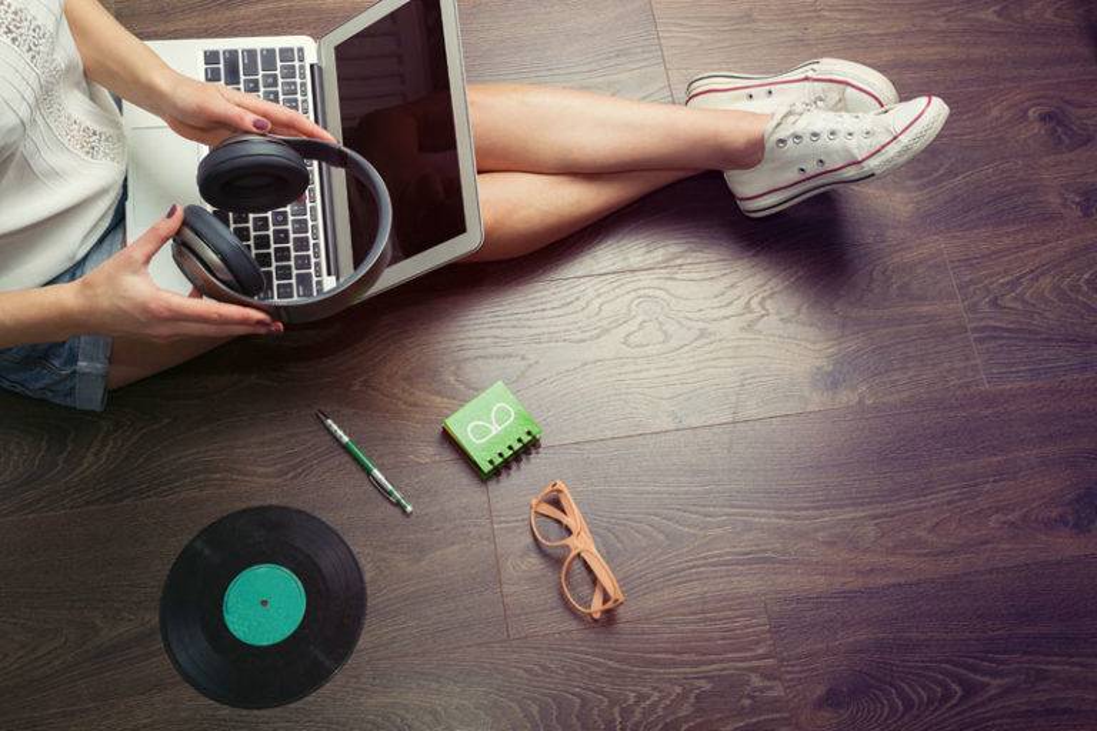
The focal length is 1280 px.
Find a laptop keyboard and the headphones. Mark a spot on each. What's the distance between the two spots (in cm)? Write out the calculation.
Laptop keyboard: pixel (297, 220), depth ≈ 130.7 cm
Headphones: pixel (266, 192), depth ≈ 118.4 cm
Gap in the image plane ≈ 1.4 cm
Depth gap = 130.7 − 118.4 = 12.3 cm
Distance = √(gap in the image plane² + depth gap²) = √(1.4² + 12.3²) = 12.4 cm
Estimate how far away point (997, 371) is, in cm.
154.5
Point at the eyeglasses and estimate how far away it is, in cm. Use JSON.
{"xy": [579, 548], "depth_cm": 144.1}
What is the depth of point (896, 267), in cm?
156.0
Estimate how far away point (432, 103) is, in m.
1.293
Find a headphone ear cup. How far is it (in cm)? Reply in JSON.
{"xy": [252, 174], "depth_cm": 115.1}
